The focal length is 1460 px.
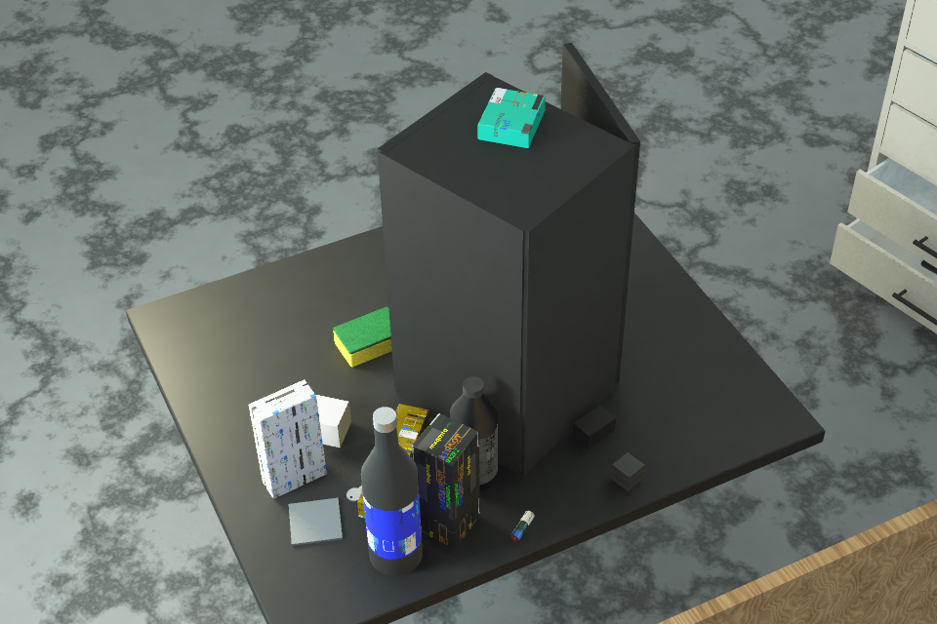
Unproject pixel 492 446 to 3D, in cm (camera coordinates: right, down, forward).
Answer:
(3.5, 19.4, 211.1)

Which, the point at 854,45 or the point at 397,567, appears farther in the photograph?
the point at 854,45

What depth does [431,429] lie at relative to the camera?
6.569 feet

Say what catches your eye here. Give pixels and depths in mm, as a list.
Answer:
- sponge (364, 337): 2344 mm

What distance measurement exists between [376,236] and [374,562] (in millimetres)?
705

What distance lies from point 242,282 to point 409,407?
1.435ft

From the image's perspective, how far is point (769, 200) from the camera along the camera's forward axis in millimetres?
3641

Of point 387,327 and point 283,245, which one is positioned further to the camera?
point 283,245

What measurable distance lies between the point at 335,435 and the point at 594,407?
407mm

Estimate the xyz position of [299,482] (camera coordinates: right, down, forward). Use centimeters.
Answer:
(-25.2, 25.3, 216.9)

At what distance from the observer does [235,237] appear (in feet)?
11.71

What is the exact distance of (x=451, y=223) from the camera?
194.1cm

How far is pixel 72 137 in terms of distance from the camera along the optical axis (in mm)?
3858

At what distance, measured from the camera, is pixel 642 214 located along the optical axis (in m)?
3.61

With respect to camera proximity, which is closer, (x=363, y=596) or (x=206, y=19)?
(x=363, y=596)

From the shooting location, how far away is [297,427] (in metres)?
2.09

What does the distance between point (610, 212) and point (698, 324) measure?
474mm

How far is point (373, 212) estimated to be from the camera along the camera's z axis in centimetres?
363.0
